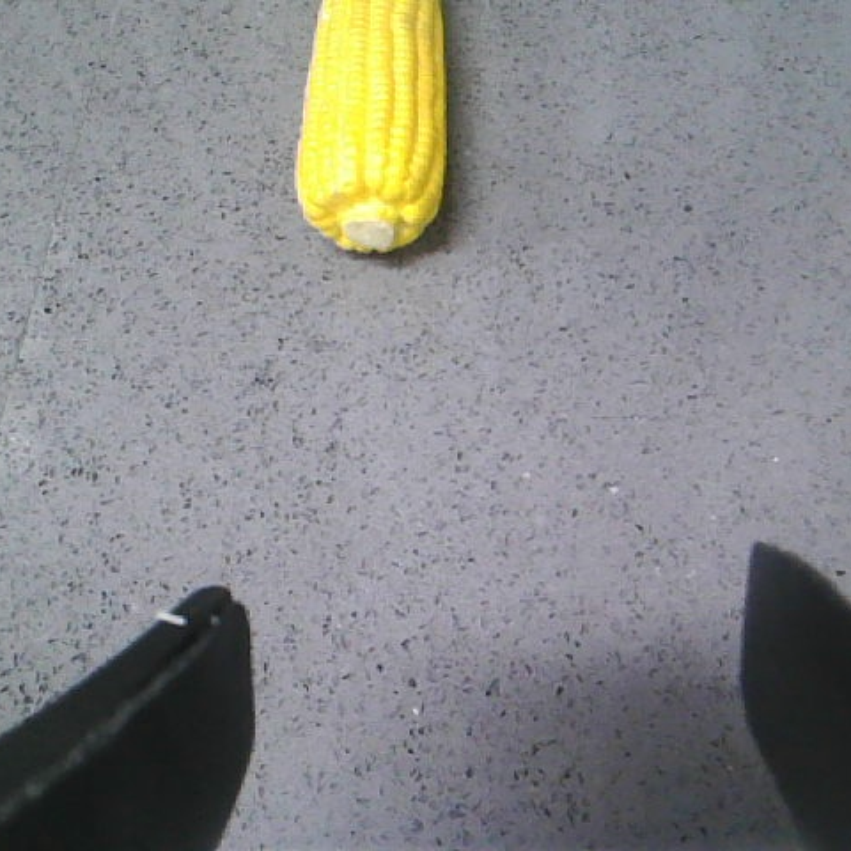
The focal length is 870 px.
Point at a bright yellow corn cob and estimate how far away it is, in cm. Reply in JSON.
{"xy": [374, 137], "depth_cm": 29.2}
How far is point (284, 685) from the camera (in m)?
0.249
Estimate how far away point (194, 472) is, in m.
0.280
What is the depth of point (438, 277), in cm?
31.8
